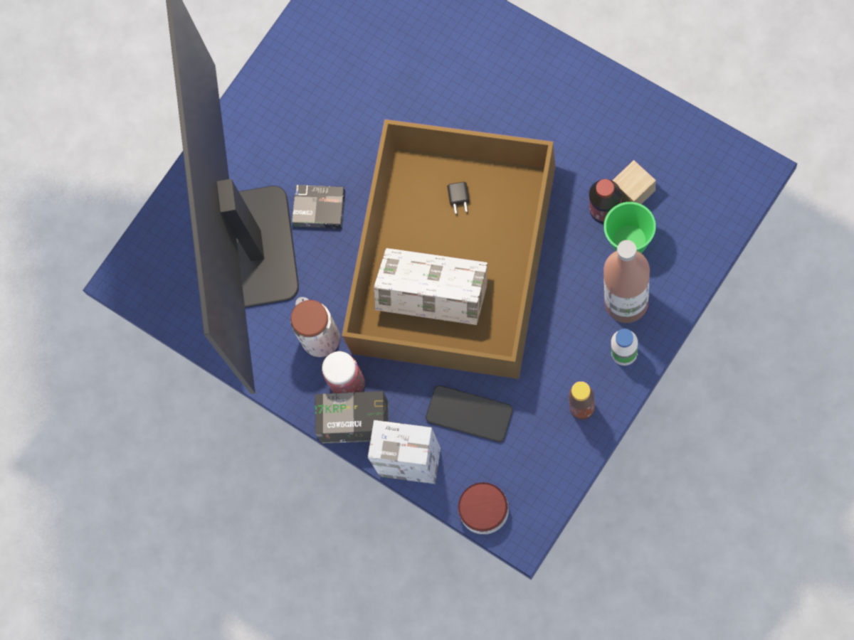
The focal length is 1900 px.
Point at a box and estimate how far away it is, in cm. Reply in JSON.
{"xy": [430, 286], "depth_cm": 329.1}
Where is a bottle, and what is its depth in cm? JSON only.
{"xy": [581, 401], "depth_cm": 318.8}
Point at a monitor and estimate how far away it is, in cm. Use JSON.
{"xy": [222, 221], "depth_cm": 317.4}
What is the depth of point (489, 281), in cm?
337.3
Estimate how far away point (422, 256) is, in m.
3.341
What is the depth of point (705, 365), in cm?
394.0
